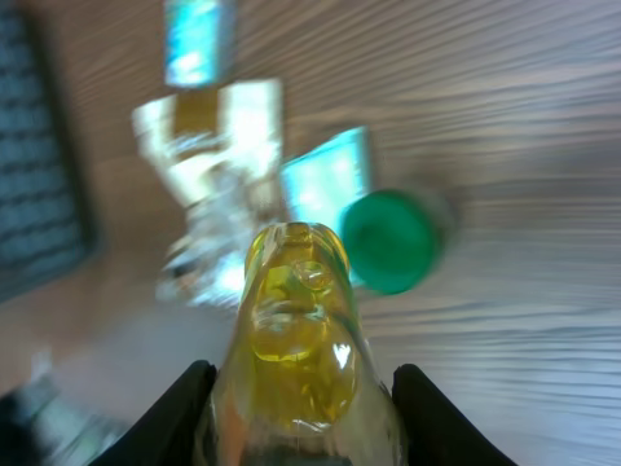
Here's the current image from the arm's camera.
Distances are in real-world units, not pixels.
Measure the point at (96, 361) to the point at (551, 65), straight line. 0.739 m
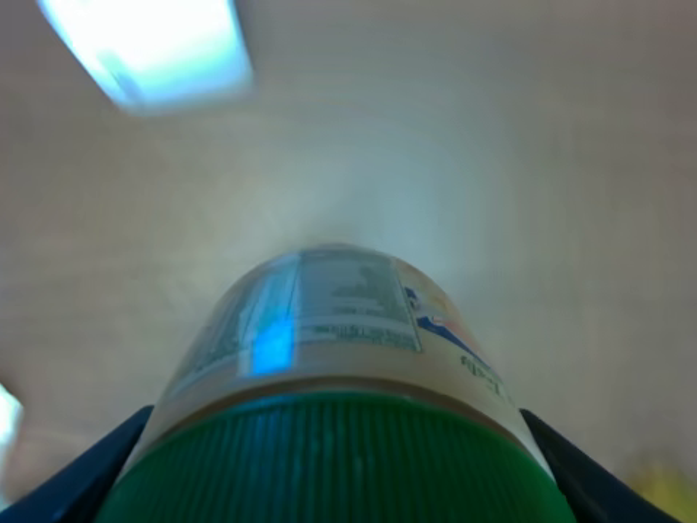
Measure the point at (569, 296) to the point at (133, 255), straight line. 0.286 m
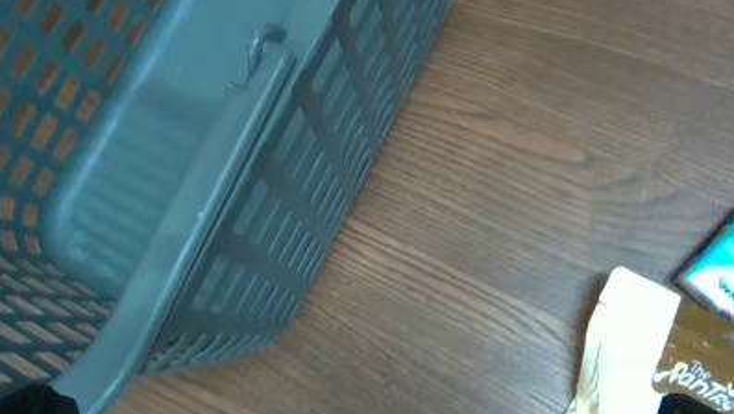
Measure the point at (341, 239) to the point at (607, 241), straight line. 0.194 m
